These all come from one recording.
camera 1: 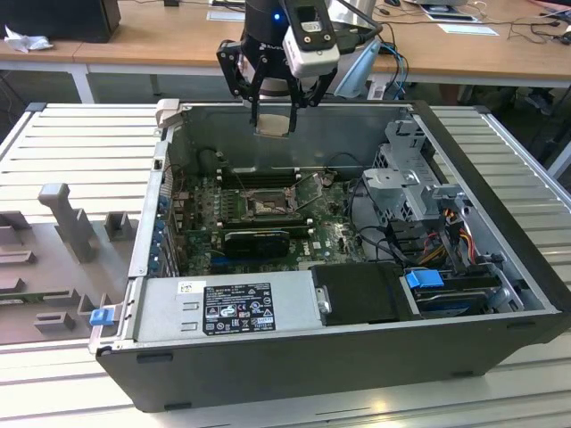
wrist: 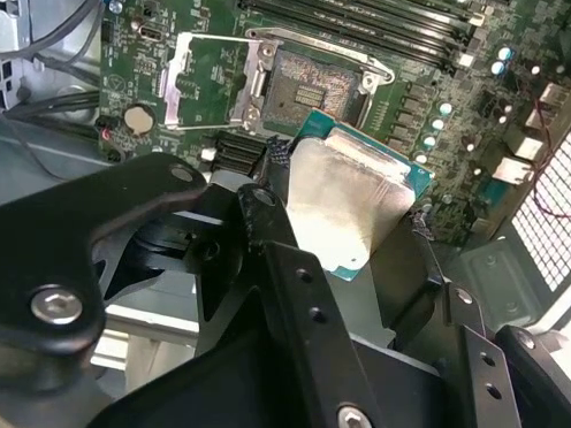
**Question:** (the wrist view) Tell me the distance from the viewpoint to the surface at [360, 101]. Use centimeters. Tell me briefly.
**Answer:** Estimated at 31.8 cm.

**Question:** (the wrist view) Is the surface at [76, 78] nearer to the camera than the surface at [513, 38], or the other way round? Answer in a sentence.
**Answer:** The surface at [513, 38] is nearer.

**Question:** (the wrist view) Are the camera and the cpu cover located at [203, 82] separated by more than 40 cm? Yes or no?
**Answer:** no

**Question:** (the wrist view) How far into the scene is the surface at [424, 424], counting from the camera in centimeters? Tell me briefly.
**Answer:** Roughly 7.4 cm.

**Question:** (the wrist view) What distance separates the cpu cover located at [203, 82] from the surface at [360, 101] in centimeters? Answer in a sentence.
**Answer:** I'd say 11.0 cm.

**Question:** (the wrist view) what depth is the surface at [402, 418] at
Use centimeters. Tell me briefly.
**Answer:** Estimated at 7.3 cm.

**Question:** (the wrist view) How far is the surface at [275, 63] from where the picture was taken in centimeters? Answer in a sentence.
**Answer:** The camera is 30.5 cm from the surface at [275, 63].

